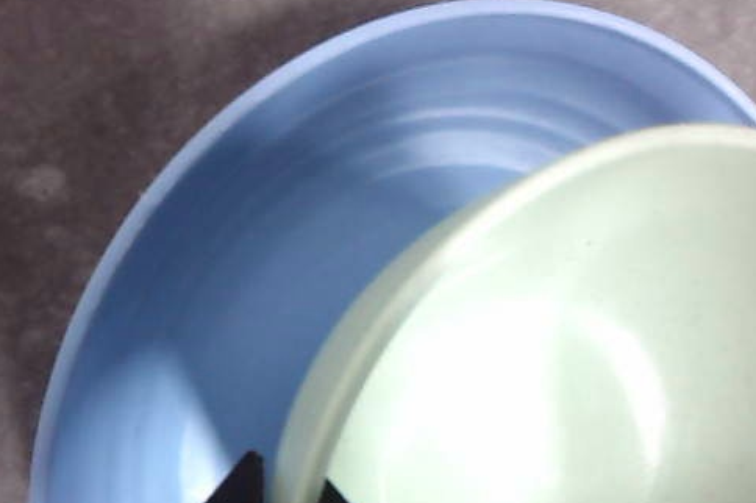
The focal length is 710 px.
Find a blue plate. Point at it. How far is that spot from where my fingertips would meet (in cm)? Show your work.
Where the fingertips would meet: pixel (283, 472), depth: about 12.3 cm
Blue plate: pixel (427, 107), depth: about 15.2 cm
Ahead = object depth - fingertip depth = 15.2 - 12.3 = 2.9 cm
Right of the fingertips: about 3.1 cm
Down from the fingertips: about -7.2 cm
Total distance = sqrt(ahead^2 + right^2 + down^2) = sqrt(2.9^2 + 3.1^2 + (-7.2)^2) = 8.4 cm
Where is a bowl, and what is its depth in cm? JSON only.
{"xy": [534, 406], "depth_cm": 16.5}
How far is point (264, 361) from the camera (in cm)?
15.5
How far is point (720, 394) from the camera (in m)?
0.160
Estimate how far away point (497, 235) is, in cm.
13.5
